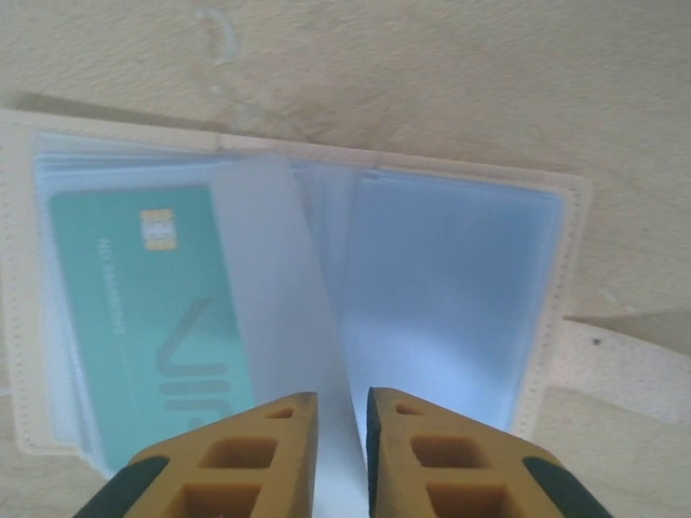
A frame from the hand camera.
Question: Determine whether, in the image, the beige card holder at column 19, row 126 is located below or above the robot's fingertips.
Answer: above

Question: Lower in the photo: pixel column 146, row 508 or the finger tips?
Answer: pixel column 146, row 508

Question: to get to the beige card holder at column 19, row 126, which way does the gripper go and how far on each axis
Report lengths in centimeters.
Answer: left 9cm; up 5cm; forward 5cm

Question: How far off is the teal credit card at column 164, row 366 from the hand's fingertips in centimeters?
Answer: 6cm

